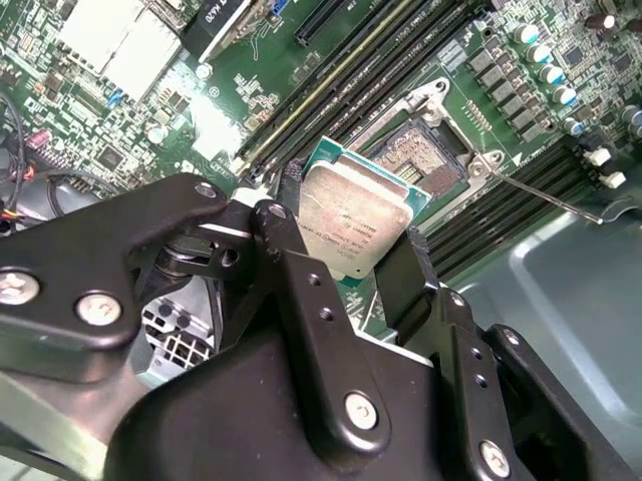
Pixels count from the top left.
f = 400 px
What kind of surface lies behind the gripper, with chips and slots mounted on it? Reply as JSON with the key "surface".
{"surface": "green circuit board"}
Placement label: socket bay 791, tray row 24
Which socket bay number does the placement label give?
Socket bay 791
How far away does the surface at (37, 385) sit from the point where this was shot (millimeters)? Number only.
57
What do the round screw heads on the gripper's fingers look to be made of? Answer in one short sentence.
They look to be made of shiny metal.
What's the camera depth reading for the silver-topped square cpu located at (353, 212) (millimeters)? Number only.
148
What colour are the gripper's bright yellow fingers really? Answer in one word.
Black
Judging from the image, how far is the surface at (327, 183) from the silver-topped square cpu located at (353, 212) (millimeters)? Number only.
15
